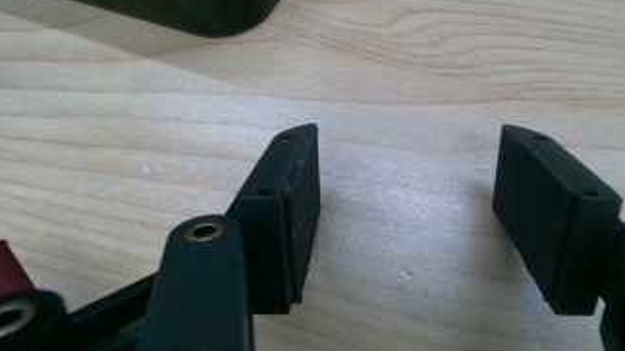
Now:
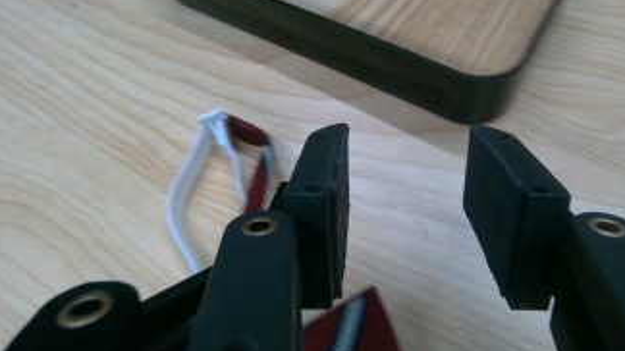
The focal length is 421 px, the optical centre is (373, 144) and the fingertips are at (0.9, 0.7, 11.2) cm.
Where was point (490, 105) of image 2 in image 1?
[244, 9]
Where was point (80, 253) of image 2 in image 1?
out of view
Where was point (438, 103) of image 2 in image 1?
[182, 15]
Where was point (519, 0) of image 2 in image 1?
out of view
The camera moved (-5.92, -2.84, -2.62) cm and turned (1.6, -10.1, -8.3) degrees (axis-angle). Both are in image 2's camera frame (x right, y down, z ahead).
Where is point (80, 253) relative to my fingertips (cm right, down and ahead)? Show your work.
In image 1: out of view, so can't triangulate
Depth ≈ 15.6 cm
Right of the camera ≈ -11.0 cm
Down from the camera ≈ 4.1 cm
From the fingertips = (right, down, depth) − fingertips = (-11.0, 4.1, 15.6) − (0.9, 0.7, 11.2) = (-11.9, 3.4, 4.4) cm
Between the fingers? no
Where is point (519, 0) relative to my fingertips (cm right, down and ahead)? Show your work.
In image 1: out of view, so can't triangulate
Depth ≈ 19.5 cm
Right of the camera = (x − centre x) × depth / focal length = (519 − 373) × 19.5 / 421 = 6.8 cm
Down from the camera = (y − centre y) × depth / focal length = (0 − 144) × 19.5 / 421 = -6.7 cm
From the fingertips = (right, down, depth) − fingertips = (6.8, -6.7, 19.5) − (0.9, 0.7, 11.2) = (5.9, -7.4, 8.3) cm
Between the fingers? no
